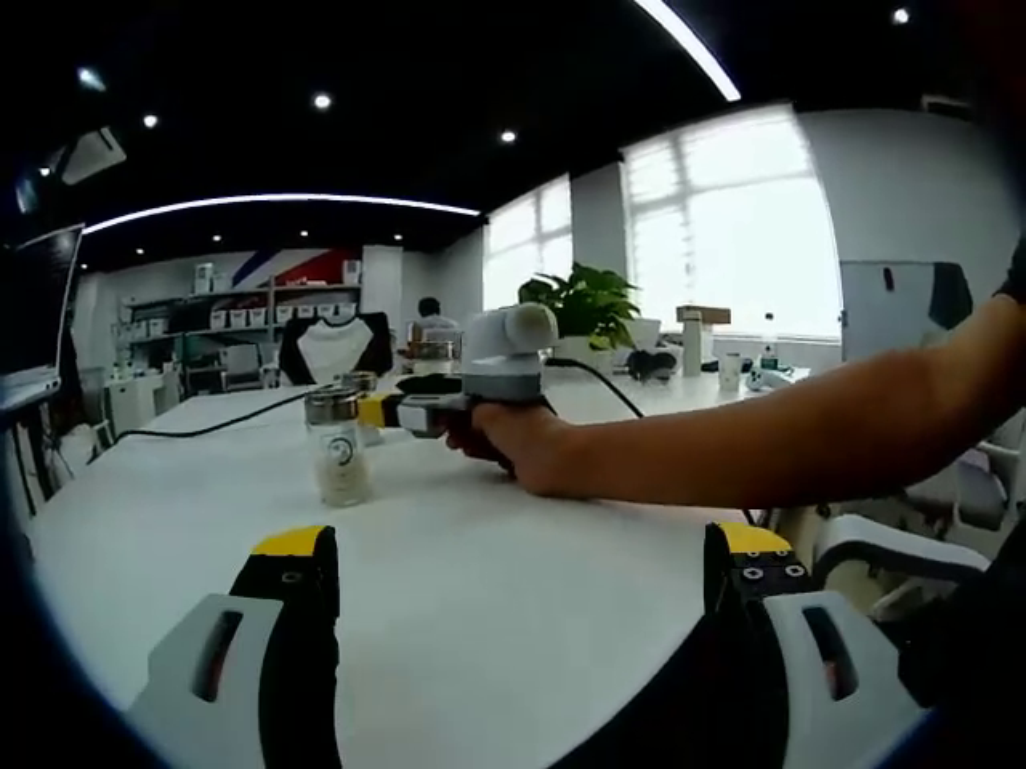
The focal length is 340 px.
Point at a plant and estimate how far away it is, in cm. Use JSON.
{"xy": [589, 303], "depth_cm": 95.4}
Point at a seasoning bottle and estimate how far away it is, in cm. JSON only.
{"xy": [332, 428], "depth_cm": 21.4}
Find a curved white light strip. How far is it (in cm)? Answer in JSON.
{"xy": [268, 196], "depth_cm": 238.5}
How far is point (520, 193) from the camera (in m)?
3.62
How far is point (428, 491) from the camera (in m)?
0.26
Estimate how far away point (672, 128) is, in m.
2.02
